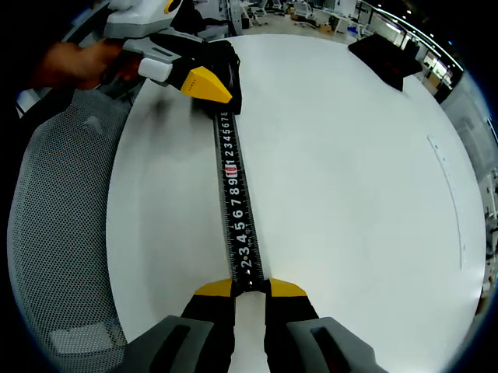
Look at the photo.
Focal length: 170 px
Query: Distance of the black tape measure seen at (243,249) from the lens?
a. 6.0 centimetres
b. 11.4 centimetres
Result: b
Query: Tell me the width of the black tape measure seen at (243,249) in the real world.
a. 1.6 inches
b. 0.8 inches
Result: b
